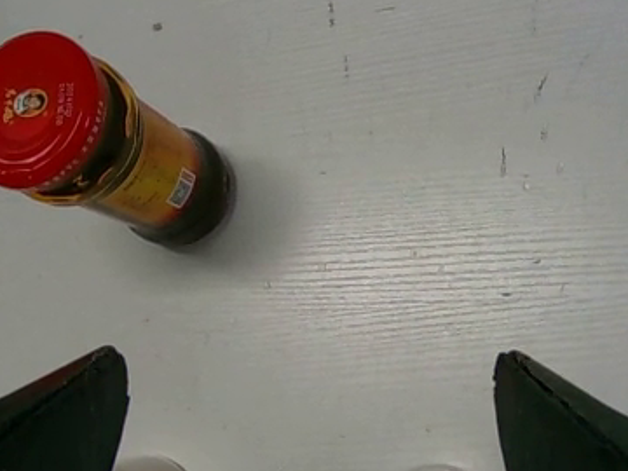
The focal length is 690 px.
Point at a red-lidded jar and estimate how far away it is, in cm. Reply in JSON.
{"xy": [56, 129], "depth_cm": 26.4}
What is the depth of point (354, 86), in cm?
37.8
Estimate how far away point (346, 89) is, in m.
0.379
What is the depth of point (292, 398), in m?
0.364
